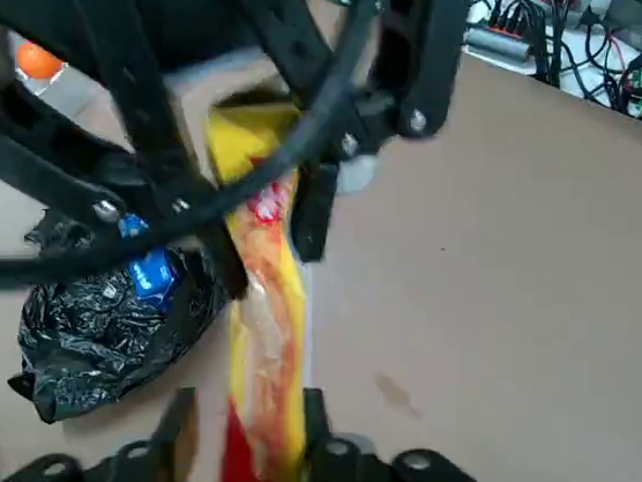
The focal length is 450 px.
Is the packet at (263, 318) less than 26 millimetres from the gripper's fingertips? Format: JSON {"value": false}
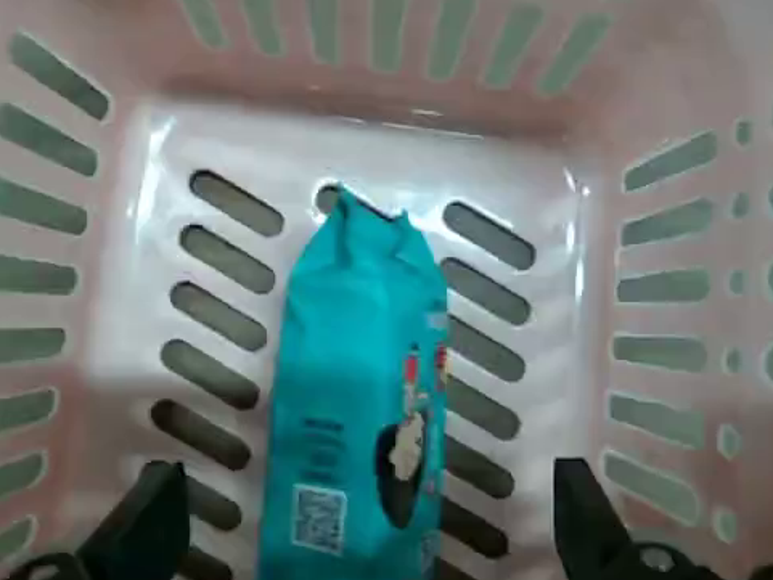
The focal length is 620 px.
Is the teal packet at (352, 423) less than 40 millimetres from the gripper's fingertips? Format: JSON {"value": true}
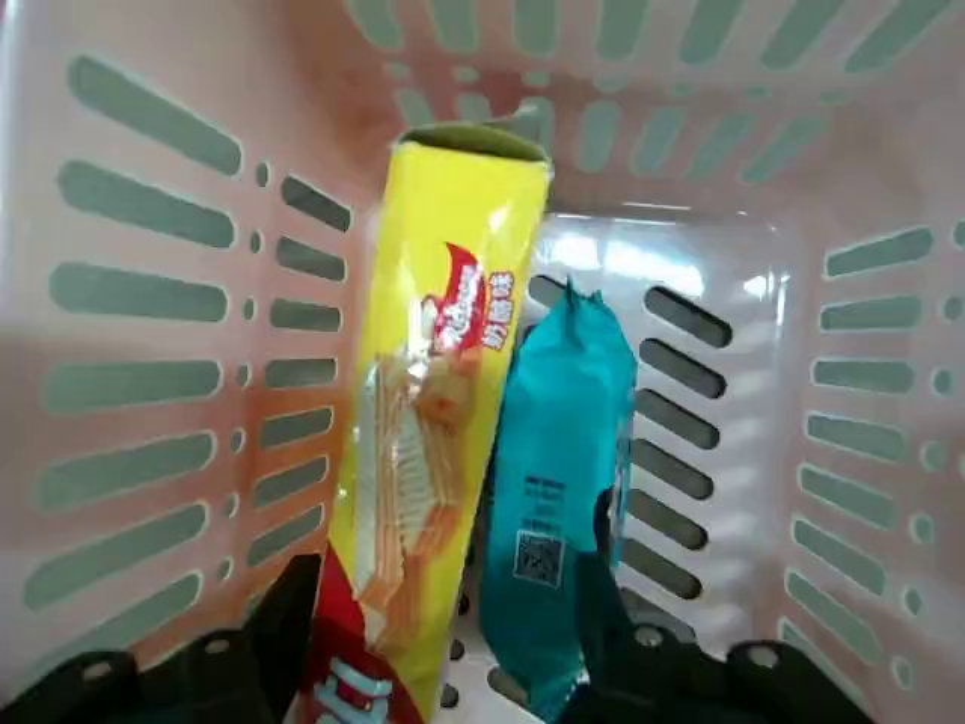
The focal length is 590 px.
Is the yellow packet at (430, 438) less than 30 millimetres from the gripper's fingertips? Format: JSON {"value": false}
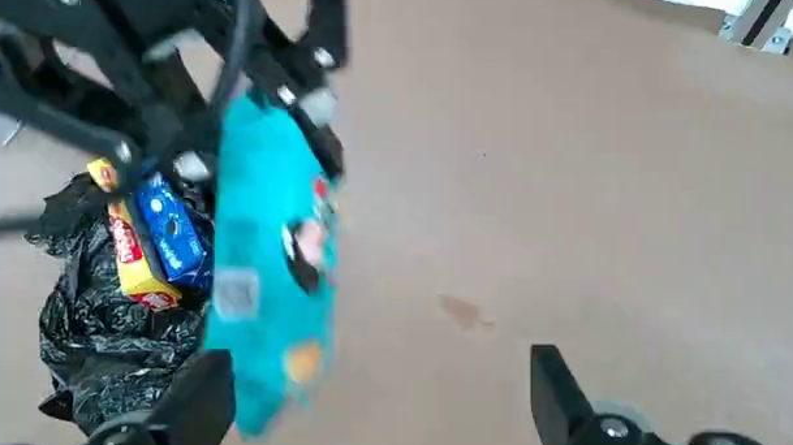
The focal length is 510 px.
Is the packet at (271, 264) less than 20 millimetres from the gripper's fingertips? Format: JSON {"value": false}
